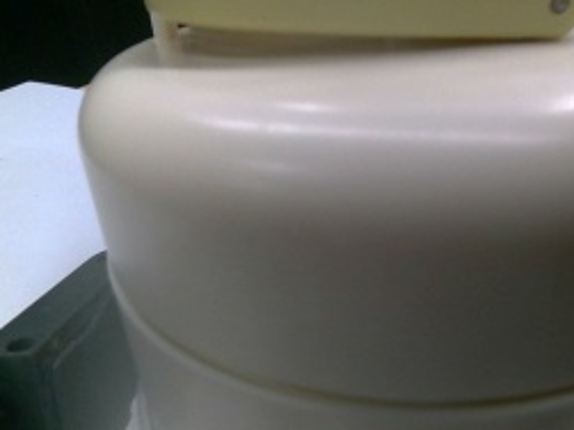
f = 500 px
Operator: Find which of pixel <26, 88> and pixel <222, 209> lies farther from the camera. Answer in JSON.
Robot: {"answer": "pixel <26, 88>"}
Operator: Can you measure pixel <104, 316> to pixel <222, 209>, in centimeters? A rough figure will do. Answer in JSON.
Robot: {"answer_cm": 3}
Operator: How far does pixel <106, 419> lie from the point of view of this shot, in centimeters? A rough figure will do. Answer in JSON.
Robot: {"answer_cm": 7}
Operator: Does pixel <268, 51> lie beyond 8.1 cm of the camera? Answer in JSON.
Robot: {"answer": false}
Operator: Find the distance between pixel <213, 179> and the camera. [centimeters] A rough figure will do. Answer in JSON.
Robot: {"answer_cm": 5}
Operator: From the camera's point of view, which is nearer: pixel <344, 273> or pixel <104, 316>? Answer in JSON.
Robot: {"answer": "pixel <344, 273>"}
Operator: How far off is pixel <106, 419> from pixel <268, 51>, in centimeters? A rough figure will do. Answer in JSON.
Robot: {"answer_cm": 6}
